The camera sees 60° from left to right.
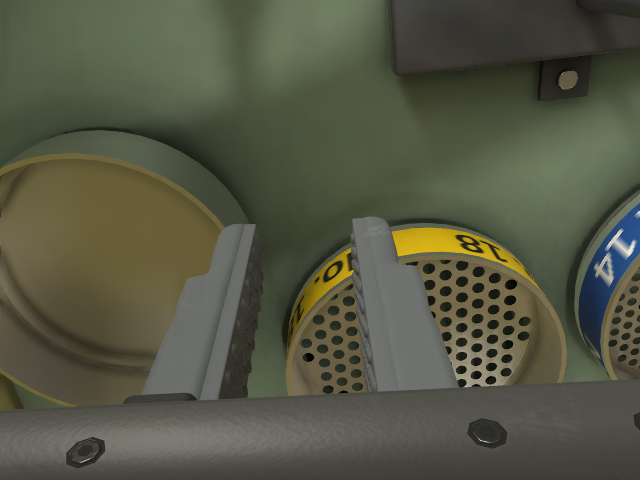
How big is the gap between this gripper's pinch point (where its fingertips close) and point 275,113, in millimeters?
135

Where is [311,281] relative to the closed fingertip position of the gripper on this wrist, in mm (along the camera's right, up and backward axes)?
(-1, -20, -141)

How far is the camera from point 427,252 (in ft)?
0.883

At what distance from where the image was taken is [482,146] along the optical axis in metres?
0.290

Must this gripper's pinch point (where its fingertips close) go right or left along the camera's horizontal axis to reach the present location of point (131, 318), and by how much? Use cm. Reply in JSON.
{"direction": "left", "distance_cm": 10.9}

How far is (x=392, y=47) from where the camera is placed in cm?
25.5

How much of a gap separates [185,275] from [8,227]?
98mm

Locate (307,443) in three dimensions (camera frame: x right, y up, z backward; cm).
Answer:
(-0.2, -2.5, -6.9)

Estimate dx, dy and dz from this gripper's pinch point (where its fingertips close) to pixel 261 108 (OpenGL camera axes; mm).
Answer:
(-26, 70, -115)

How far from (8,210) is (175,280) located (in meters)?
0.096

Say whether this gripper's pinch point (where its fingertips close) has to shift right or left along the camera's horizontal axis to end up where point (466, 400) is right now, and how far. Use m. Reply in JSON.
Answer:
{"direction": "right", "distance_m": 0.024}

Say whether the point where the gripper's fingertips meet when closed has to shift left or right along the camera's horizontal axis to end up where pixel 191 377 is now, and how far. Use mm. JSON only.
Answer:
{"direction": "left", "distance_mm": 19}

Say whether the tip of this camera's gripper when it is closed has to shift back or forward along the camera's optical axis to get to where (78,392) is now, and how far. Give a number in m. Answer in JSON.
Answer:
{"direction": "forward", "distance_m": 0.149}

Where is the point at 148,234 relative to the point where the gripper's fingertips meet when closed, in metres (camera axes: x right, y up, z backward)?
(-0.091, 0.006, -0.142)

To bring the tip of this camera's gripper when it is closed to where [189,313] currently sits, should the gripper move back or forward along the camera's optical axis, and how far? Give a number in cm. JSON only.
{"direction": "back", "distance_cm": 4.5}

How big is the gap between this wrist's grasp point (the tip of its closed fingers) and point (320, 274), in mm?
137

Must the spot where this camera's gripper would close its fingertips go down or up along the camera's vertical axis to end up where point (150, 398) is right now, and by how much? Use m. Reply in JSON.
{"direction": "down", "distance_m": 0.023}

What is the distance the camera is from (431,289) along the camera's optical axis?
0.329 m

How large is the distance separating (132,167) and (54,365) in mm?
148

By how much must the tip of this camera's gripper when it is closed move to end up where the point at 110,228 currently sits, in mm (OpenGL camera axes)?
(-111, 9, -140)
